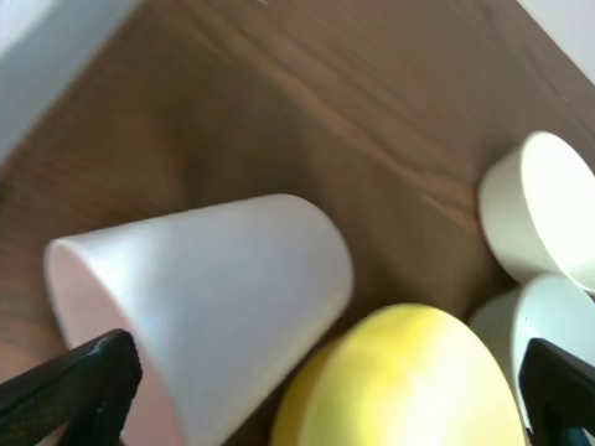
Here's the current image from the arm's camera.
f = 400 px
Q: How far away does pixel [500, 191] sit from the point where this was shot? Report lengths in cm. Digits only.
A: 26.4
Q: Need the farther of pixel [420, 174] and pixel [83, 55] from the camera.
A: pixel [420, 174]
Q: Compute the depth of pixel [469, 297] in camera coordinates. Report lengths in cm. Digits only.
A: 25.5
Q: Check: pixel [557, 125] nearer than 30 centimetres to camera?
A: nope
Q: Which sits in front relative to the camera, pixel [549, 191] or pixel [567, 291]?
A: pixel [567, 291]
